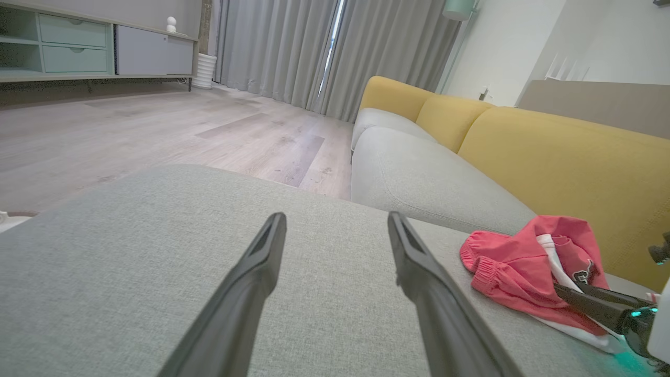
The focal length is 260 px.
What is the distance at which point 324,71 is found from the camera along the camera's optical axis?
3405 millimetres

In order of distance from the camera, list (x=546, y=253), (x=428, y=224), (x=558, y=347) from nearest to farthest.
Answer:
(x=558, y=347) → (x=546, y=253) → (x=428, y=224)

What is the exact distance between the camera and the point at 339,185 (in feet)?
4.864

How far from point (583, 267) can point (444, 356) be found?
0.366 m

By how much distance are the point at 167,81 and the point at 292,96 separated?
4.902 feet

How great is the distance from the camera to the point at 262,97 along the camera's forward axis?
3392mm

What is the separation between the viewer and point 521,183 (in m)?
0.992

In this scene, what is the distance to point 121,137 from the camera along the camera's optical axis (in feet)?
4.081

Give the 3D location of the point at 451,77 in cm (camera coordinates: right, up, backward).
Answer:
(134.9, 141.6, -292.2)

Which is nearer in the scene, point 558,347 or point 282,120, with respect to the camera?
point 558,347

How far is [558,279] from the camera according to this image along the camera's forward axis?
0.287 metres

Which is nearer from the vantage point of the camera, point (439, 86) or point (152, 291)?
point (152, 291)

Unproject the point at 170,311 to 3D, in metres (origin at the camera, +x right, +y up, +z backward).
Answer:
(-0.120, -0.081, -0.183)

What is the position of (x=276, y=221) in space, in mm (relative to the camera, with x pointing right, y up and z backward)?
(-22, -8, -97)

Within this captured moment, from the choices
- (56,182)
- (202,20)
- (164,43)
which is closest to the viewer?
(56,182)

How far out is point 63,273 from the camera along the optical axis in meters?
0.189

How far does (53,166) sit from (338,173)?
4.285 feet

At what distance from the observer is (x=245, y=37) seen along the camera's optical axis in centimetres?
324.8

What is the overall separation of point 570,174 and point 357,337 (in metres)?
0.959

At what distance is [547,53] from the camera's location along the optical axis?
4.995 feet

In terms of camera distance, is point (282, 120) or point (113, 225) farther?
point (282, 120)

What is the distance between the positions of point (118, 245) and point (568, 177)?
110.8 cm

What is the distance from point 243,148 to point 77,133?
77.8 centimetres
